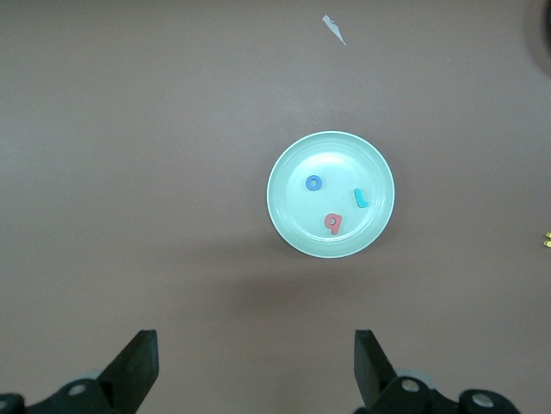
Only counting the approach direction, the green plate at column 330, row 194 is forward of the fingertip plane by 0.381 m.
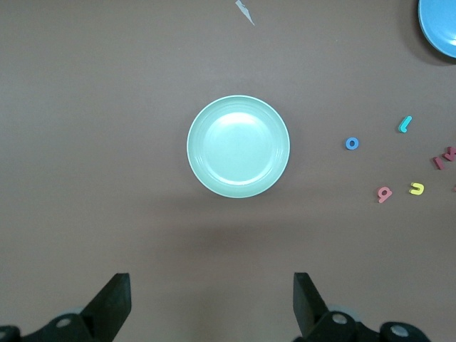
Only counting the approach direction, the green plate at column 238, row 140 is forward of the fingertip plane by 0.396 m.
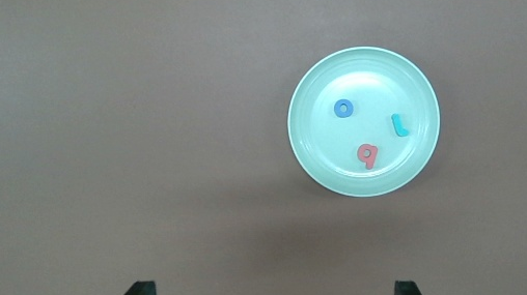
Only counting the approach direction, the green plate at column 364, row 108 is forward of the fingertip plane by 0.389 m.
